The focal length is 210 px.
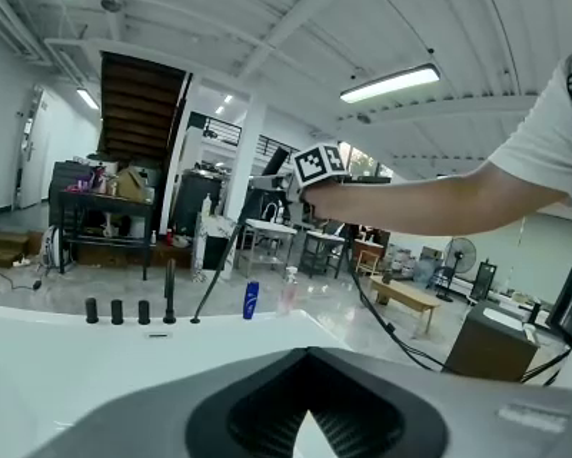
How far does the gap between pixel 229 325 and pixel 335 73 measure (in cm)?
300.6

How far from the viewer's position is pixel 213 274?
8.636 feet

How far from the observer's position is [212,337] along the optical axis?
2.571 feet

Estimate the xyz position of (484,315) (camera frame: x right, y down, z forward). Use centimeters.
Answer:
(129.6, 55.1, 103.2)

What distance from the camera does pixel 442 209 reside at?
0.30 metres

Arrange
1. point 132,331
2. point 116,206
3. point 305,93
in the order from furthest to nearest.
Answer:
1. point 305,93
2. point 116,206
3. point 132,331

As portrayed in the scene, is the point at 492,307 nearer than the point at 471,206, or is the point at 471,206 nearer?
the point at 471,206

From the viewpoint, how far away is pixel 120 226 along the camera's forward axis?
265.2cm

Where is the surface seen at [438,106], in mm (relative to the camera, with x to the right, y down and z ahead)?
(1892, -1595, 2206)

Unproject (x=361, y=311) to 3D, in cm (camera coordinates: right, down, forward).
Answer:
(102.6, 112.6, 273.5)

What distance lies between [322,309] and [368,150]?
345.4cm

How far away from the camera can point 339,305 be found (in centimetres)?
280.9

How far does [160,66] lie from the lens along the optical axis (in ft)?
8.57

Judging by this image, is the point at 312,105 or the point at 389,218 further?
the point at 312,105

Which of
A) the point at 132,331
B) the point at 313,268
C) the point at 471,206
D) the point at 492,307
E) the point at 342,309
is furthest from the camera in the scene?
the point at 313,268

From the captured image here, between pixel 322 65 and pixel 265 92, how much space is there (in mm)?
1014

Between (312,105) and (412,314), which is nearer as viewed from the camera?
(412,314)

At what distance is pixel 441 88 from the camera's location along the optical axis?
6.414ft

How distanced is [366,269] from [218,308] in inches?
123.51

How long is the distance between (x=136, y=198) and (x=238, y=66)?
224.7cm

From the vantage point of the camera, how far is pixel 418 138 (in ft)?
11.12

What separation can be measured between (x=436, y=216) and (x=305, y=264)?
11.959 ft

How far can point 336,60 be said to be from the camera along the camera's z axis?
2.17m
